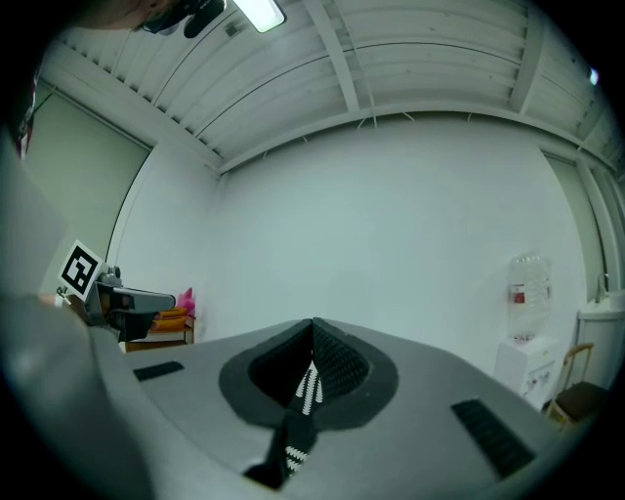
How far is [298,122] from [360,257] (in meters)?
1.55

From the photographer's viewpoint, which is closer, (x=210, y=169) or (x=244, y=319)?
(x=244, y=319)

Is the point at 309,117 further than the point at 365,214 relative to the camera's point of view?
Yes

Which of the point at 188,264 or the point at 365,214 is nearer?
the point at 365,214

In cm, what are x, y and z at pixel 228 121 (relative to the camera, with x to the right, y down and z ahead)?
(-96.1, -145.5, 125.4)

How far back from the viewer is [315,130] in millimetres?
1249

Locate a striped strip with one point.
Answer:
(304, 390)

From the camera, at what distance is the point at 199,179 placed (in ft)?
5.19

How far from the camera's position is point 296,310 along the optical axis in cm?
96.3

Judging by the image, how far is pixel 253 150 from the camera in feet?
4.94

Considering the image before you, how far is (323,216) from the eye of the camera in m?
1.07

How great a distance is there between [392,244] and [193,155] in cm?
245.9

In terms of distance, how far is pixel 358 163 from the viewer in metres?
1.07

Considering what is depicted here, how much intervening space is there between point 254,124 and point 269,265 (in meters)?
1.59

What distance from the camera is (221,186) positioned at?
5.952ft

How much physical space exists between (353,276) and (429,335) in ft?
1.83

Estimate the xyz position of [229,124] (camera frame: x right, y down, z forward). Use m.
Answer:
(-0.964, -1.442, 1.292)

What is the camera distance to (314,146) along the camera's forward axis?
1.33m
